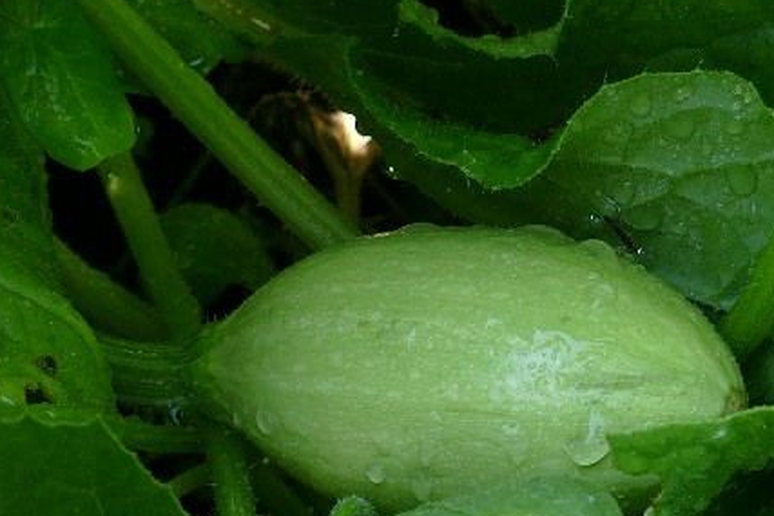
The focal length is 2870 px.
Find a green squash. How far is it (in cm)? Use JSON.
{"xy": [461, 364], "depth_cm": 66.1}
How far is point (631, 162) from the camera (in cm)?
68.8
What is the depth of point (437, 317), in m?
0.670
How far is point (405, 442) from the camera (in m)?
0.664
